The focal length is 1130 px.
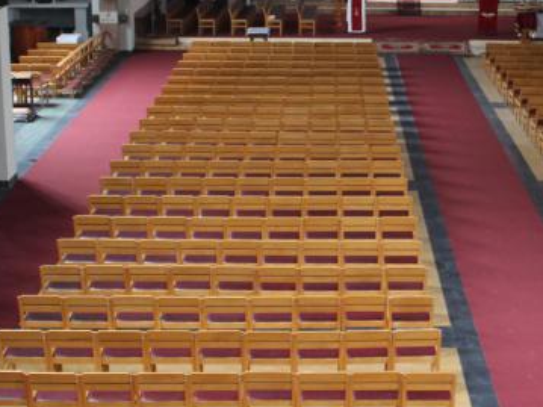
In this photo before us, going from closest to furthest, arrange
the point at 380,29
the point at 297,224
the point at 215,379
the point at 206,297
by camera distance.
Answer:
the point at 215,379, the point at 206,297, the point at 297,224, the point at 380,29

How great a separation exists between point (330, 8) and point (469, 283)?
60.2 ft

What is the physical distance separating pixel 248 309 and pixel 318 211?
3.54 meters

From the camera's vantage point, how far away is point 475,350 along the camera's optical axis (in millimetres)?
10933

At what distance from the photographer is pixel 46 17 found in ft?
90.5

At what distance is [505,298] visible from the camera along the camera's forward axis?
39.9 ft

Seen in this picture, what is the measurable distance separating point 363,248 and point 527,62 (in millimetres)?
10893

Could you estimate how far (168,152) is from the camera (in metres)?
15.5

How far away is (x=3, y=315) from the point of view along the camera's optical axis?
12241mm

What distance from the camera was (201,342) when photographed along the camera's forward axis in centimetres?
979

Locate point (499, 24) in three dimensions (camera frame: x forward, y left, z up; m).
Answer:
(28.70, -5.91, 4.61)

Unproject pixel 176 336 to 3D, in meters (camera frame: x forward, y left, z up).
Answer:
(9.78, 0.79, -1.11)

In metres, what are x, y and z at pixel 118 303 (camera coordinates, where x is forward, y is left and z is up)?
(10.70, 1.39, -0.91)

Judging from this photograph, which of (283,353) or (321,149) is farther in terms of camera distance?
(321,149)

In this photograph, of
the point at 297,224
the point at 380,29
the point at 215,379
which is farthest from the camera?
the point at 380,29

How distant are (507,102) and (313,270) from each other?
416 inches

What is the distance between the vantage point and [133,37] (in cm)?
2642

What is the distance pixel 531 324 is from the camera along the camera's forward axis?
1149cm

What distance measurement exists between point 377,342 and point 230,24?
18.8 m

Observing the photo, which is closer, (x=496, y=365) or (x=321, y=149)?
(x=496, y=365)

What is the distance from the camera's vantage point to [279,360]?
10.5 metres

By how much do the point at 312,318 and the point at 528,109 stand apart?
847 cm

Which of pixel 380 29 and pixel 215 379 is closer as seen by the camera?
pixel 215 379
